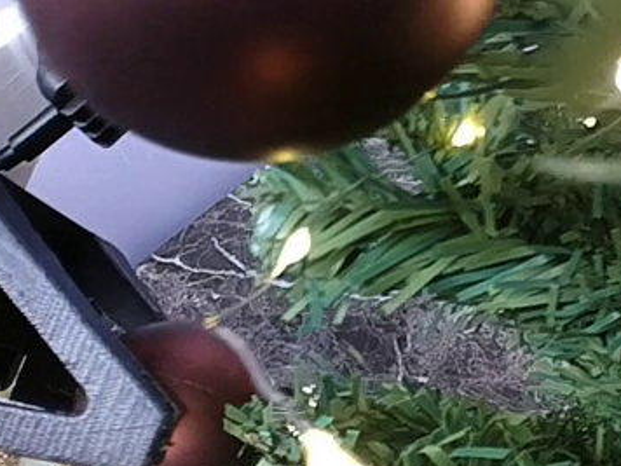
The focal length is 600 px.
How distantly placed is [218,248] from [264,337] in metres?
0.151

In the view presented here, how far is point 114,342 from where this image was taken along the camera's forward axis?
4.36 inches

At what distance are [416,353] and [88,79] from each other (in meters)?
0.406

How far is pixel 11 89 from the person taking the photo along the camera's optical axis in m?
0.152

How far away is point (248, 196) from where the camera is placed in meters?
0.678

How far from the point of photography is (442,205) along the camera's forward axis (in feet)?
0.332

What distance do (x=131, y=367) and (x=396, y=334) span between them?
359 mm

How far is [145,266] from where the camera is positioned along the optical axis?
61.6 cm

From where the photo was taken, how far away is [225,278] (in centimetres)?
56.4

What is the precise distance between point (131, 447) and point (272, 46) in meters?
0.087

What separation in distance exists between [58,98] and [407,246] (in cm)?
10.6

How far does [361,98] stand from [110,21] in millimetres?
21

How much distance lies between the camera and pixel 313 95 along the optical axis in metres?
0.047

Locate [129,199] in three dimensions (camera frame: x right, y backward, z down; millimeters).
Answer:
(-205, -657, -36)

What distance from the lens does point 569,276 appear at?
102 mm

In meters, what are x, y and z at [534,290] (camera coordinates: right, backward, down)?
(0.041, -0.104, 0.011)

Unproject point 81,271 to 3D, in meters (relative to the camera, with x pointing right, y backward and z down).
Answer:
(-0.070, -0.174, 0.012)

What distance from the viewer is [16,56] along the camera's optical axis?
0.148 meters
